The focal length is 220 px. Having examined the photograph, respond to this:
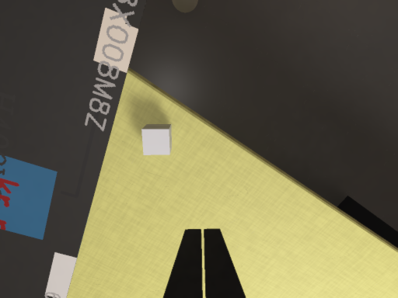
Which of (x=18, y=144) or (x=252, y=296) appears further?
(x=252, y=296)

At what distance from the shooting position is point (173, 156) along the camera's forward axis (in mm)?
230

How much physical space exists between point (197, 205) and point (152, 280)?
0.117 m

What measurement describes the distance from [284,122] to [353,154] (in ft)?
1.133

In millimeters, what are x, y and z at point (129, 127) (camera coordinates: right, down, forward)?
(-68, -21, 220)

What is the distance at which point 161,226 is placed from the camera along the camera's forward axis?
25.4cm

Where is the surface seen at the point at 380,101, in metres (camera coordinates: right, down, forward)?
(0.718, -0.190, 0.888)

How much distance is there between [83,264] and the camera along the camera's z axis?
26.5cm

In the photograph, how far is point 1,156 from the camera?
0.222 meters

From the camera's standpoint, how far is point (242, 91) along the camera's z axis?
858 mm

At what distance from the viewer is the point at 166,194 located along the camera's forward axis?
0.242 m

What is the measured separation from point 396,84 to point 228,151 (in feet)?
3.311

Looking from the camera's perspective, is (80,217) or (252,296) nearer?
(80,217)

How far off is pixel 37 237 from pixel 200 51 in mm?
744

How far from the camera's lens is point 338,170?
971mm

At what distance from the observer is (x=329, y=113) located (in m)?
0.895

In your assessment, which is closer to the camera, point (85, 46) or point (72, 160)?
point (85, 46)
